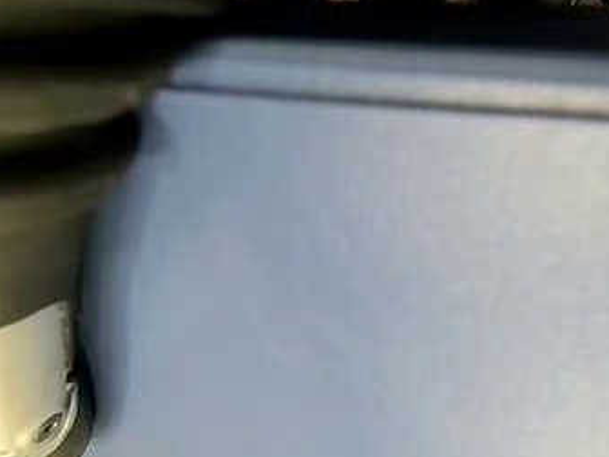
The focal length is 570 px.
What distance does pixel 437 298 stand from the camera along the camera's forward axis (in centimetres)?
7.6

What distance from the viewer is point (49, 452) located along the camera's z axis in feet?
0.357

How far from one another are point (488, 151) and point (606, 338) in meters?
0.026

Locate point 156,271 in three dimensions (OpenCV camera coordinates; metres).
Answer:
(-0.025, 0.007, 0.095)

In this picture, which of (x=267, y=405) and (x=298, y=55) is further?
(x=267, y=405)

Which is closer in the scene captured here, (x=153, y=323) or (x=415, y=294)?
(x=415, y=294)

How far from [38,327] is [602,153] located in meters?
0.087

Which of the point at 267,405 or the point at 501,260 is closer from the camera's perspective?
the point at 501,260

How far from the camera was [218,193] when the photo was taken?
0.275 feet

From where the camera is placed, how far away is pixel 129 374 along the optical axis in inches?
4.18

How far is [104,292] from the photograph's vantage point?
0.102 metres

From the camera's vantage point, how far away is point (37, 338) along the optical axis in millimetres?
95

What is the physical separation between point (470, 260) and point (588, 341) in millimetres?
17

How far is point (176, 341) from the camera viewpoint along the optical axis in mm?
99

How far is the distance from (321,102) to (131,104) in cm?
2.8

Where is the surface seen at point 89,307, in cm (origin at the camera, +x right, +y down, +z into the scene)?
(-4.0, 1.5, 10.5)

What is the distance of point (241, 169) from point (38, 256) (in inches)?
1.38

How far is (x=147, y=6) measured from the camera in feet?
0.239

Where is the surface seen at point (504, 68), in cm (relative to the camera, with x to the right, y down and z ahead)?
(2.2, -1.8, 6.6)

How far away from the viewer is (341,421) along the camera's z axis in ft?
0.292

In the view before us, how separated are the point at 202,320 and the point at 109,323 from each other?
0.070 feet
